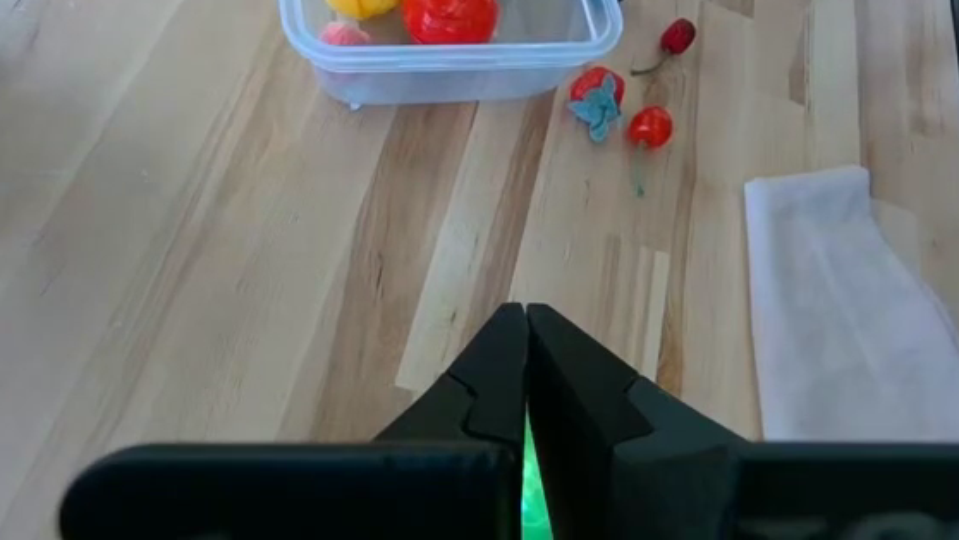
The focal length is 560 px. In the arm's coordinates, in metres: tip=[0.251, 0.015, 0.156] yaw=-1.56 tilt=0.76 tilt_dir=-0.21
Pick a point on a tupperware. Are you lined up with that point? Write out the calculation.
Tupperware: at (445, 76)
Spot straight below the gripper: (433, 409)
Gap right in the picture ≈ -0.004 m
Gap up in the picture ≈ 0.158 m
Picture right, in the arm's axes = (cos(yaw), sin(yaw)) = (cos(-1.56), sin(-1.56)) = (0.011, -1.000)
Picture up, in the arm's axes = (-sin(yaw), cos(yaw)) = (1.000, 0.011)
Move = gap right × picture right + gap up × picture up = -0.004 × (0.011, -1.000) + 0.158 × (1.000, 0.011) = (0.158, 0.006) m
Goal = tip + move = (0.251, 0.015) + (0.158, 0.006) = (0.409, 0.021) m
Length of the move = √(0.158² + 0.006²) = 0.158 m
Lined up (within 0.02 m)? 0.158 ≥ 0.02, so no
